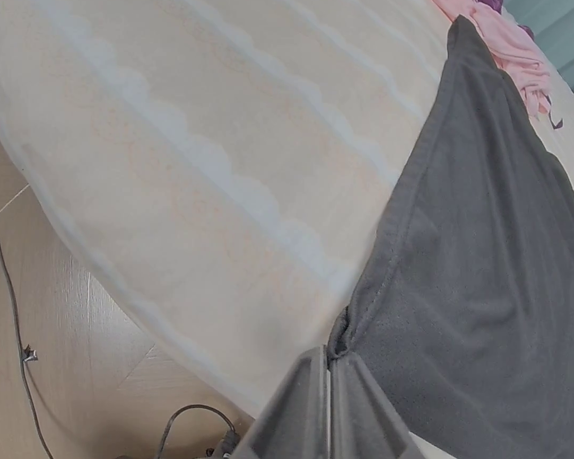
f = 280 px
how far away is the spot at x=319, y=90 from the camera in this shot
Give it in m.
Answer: 0.161 m
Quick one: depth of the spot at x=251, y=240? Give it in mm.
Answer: 122 mm
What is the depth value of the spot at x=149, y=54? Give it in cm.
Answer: 12.7 cm
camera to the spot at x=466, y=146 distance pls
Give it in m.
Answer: 0.194 m
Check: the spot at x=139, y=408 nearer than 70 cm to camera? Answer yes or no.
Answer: yes
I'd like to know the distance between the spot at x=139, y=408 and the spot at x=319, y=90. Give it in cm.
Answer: 56.1 cm
